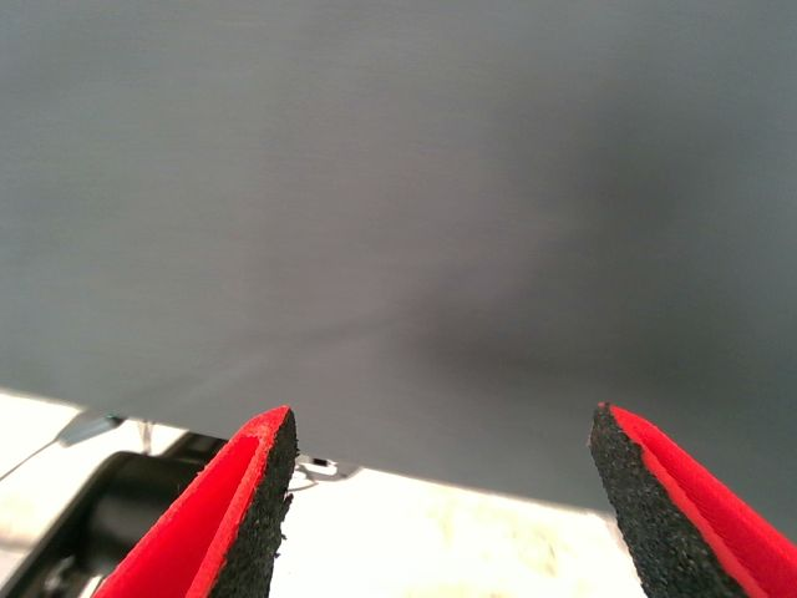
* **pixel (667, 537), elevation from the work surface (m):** 0.104
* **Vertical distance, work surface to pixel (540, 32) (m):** 0.000
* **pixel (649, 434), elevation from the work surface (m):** 0.088
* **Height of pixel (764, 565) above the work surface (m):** 0.112
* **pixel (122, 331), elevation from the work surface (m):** 0.000
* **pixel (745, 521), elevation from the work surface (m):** 0.108
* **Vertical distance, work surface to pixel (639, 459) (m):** 0.093
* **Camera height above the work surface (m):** 0.157
